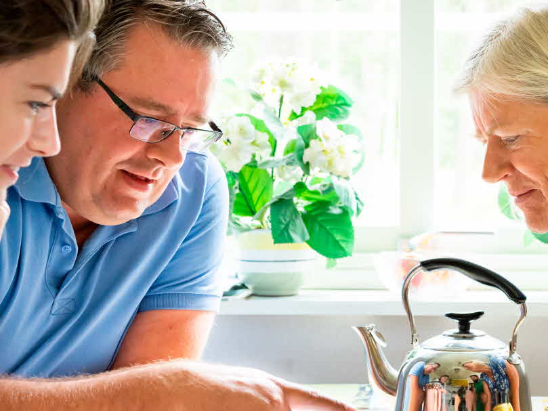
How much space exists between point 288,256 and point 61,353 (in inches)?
30.4

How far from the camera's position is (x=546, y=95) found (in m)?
1.74

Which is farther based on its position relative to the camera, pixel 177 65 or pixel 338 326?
pixel 338 326

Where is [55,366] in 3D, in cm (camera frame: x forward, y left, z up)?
(196, 36, -27)

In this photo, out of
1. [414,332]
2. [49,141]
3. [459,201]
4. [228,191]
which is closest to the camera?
[49,141]

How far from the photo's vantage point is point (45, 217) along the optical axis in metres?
1.86

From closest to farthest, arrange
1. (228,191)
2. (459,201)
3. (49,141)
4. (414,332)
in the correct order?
(49,141)
(414,332)
(228,191)
(459,201)

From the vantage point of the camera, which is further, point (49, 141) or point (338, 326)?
point (338, 326)

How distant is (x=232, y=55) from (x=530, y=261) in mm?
891

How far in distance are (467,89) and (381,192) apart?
3.30ft

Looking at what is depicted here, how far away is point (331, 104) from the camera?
8.64 feet

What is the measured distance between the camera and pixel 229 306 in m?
2.56

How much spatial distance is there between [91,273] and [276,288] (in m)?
0.74

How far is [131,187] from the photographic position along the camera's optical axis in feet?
6.19

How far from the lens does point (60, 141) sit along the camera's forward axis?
1882 mm

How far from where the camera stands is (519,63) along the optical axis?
1.74 m

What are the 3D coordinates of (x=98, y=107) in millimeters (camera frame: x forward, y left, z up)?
(1865, 276, 155)

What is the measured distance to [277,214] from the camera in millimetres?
2537

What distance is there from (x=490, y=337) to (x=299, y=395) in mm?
317

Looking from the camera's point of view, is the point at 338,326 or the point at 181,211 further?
the point at 338,326

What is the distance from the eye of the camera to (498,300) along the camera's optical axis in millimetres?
2531

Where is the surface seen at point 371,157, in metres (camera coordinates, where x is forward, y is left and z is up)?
(2.83, -0.24, 0.12)

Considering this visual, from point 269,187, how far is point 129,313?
2.12ft
